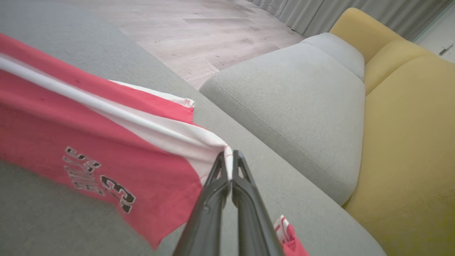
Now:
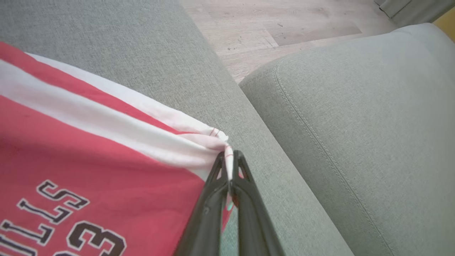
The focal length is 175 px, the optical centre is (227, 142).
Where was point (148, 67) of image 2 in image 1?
[147, 80]
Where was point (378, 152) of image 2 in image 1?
[284, 108]
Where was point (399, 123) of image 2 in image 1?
[296, 92]
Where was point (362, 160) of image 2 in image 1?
[275, 113]
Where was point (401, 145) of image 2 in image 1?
[298, 103]
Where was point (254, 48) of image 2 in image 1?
[202, 76]
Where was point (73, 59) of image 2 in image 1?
[114, 80]
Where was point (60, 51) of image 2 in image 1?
[106, 77]
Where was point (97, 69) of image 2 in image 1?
[126, 83]
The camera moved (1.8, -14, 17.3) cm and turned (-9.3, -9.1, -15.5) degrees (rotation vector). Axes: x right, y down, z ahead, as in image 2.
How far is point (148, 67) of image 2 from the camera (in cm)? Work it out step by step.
In image 1: (147, 80)
Lens distortion: small
Without the rotation = (147, 80) rotated by (9.3, 9.1, 15.5) degrees = (197, 34)
Shift in x = 197 − 148 = 49 px
Pixels from centre = 197 − 227 = -30 px
Depth = (focal length × move right − pixels from centre × move ahead) / shift = (175 × 1.8 − (-30) × 17.3) / 49 = (315 − (-519)) / 49 = 834 / 49 = 17.0 cm
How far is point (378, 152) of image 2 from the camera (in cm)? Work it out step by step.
In image 1: (284, 108)
Lens distortion: small
Without the rotation = (284, 108) rotated by (9.3, 9.1, 15.5) degrees = (332, 97)
Shift in y = 97 − 152 = -55 px
Pixels from centre = 97 − 142 = -45 px
Depth = (focal length × move down − pixels from centre × move ahead) / shift = (175 × (-14) − (-45) × 17.3) / (-55) = (-2450 − (-778.5)) / (-55) = -1671.5 / (-55) = 30.4 cm
